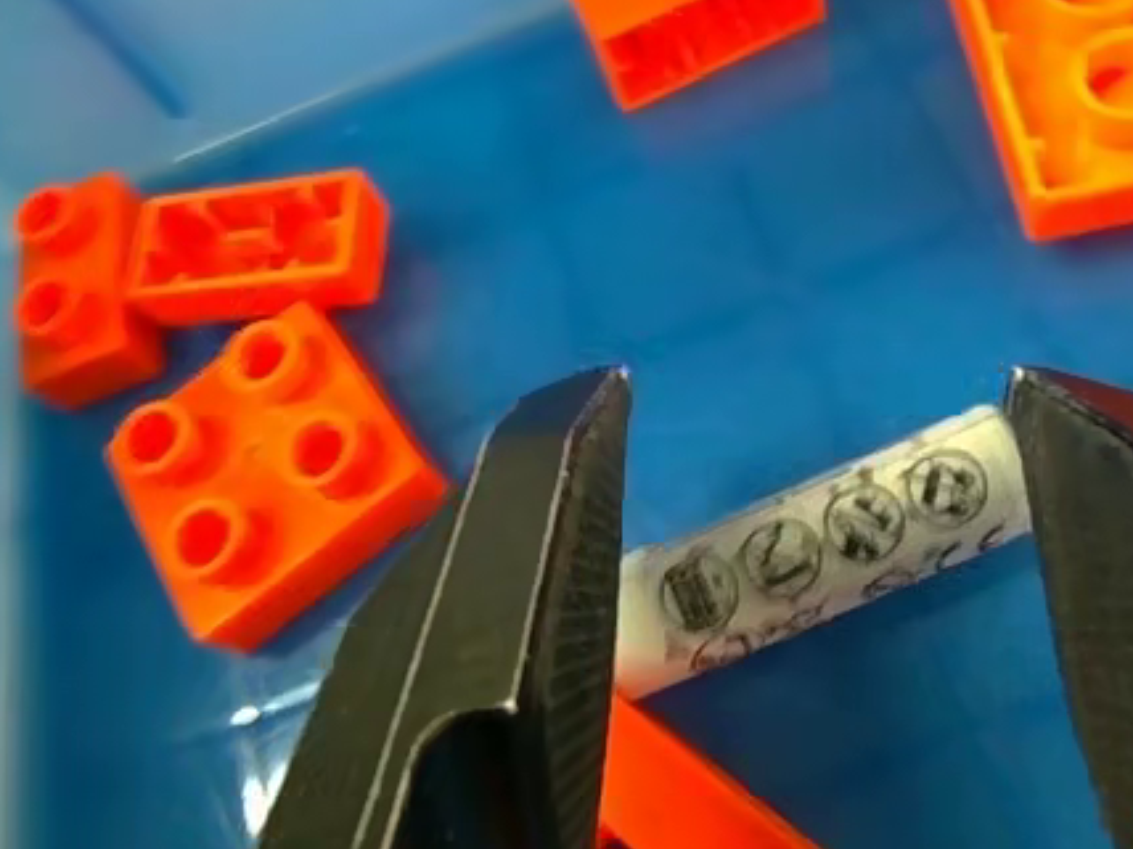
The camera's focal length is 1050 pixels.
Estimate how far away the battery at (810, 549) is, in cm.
11.7
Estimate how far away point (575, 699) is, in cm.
7.0
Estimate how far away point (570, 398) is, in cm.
9.4
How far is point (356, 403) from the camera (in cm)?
13.4
